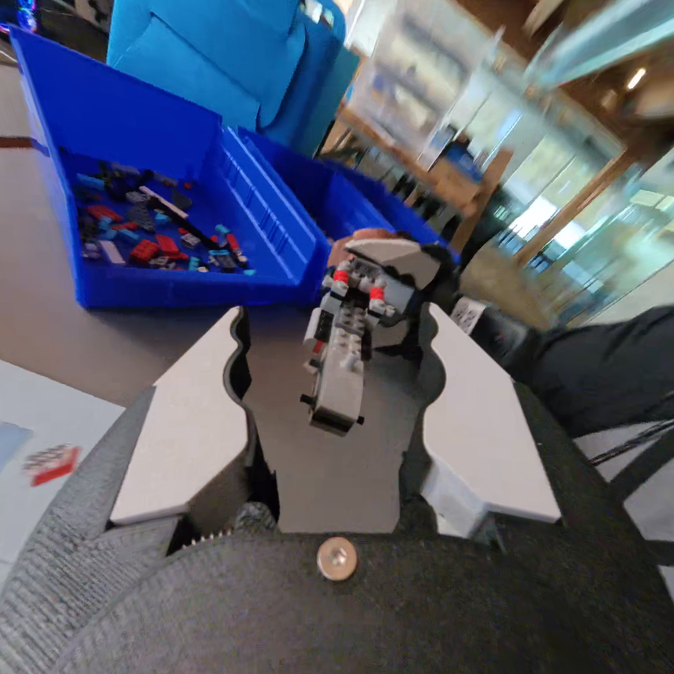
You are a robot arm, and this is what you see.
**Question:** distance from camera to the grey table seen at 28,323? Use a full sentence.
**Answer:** The distance between the lens and the grey table seen at 28,323 is 0.234 metres.

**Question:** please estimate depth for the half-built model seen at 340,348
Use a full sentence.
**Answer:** By my estimate, the half-built model seen at 340,348 is 0.152 metres from the camera.

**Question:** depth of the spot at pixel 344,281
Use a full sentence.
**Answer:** The camera's distance to the spot at pixel 344,281 comes out to 0.179 metres.

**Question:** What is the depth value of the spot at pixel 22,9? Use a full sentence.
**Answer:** The photo places the spot at pixel 22,9 at a depth of 2.204 metres.

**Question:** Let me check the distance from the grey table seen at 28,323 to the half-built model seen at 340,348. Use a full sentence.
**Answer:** The distance separating the grey table seen at 28,323 and the half-built model seen at 340,348 is roughly 0.241 metres.

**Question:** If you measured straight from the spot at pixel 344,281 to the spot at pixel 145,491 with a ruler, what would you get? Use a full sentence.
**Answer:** The straight-line distance between the spot at pixel 344,281 and the spot at pixel 145,491 is 0.138 metres.

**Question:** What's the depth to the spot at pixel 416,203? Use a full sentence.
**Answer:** The camera's distance to the spot at pixel 416,203 comes out to 2.134 metres.

